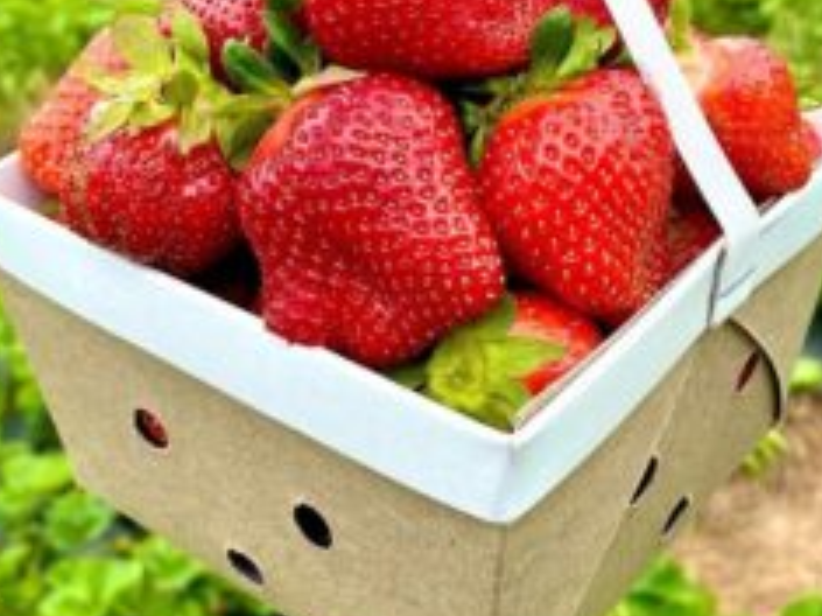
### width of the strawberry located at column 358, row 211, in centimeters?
That'd be about 3.8 cm.

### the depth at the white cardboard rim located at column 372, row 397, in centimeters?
33.9 cm from the camera.

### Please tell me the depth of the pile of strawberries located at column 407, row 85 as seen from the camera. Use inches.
Looks like 14.5 in.

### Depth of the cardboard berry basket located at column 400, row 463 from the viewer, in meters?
It's 0.338 m away.

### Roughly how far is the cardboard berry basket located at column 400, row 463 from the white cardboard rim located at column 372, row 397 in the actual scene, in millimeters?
Close to 11 mm.

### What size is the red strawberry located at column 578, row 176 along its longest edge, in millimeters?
close to 52 mm

